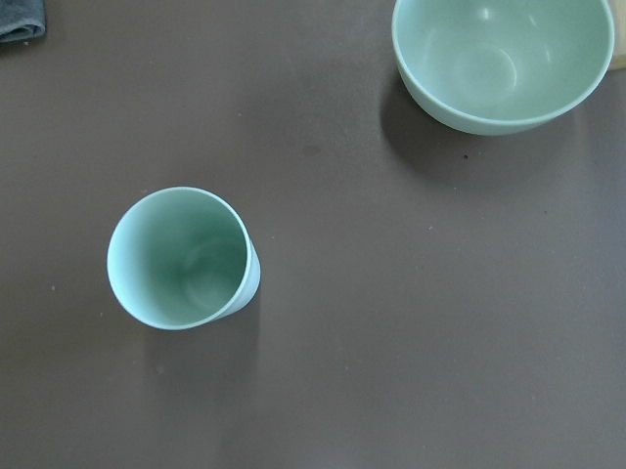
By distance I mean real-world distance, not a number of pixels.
Let me check the distance from point [423, 327] to point [85, 361].
23.2 cm
Which is nearer to the camera, would you say: point [575, 420] or point [471, 149]?
point [575, 420]
Compare the depth of point [423, 327] and point [114, 86]; which is closer to the camera?
point [423, 327]
camera to point [148, 115] distance pls
34.9 cm
Roughly how far is point [575, 420] from point [114, 86] in the actual scene?
40.3 cm
